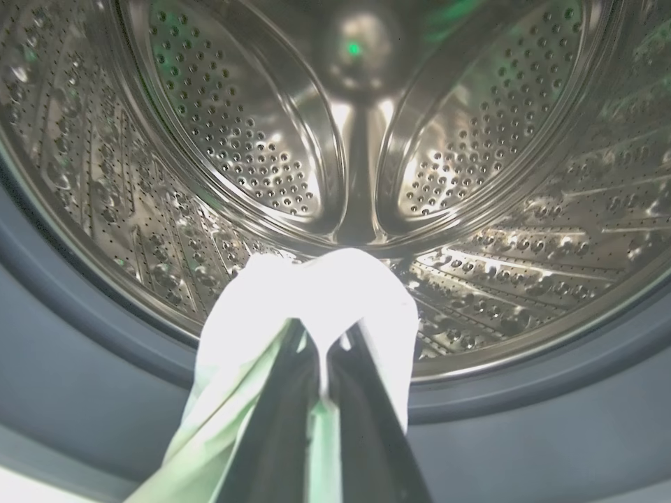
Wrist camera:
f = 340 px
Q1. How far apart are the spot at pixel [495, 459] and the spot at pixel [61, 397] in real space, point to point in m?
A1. 0.187 m

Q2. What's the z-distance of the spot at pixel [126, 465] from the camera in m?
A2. 0.136 m

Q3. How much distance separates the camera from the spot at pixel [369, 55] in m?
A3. 0.289 m

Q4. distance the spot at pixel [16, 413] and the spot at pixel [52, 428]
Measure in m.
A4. 0.013 m

